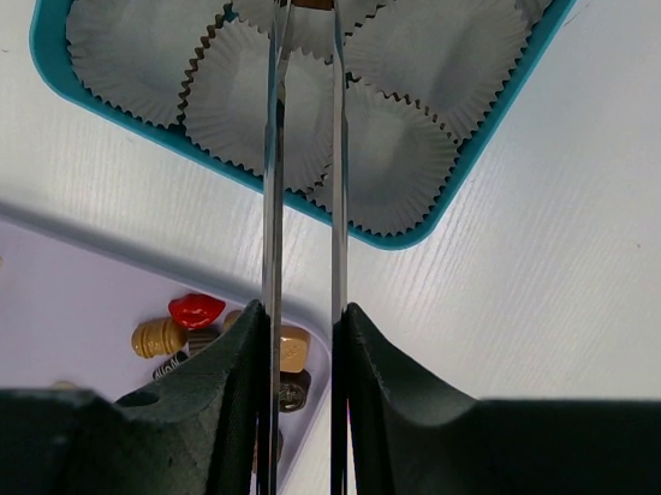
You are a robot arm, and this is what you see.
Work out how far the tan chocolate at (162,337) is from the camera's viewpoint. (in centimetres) 27.8 centimetres
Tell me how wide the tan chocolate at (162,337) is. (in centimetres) 2.1 centimetres
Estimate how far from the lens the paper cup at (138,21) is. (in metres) 0.225 metres
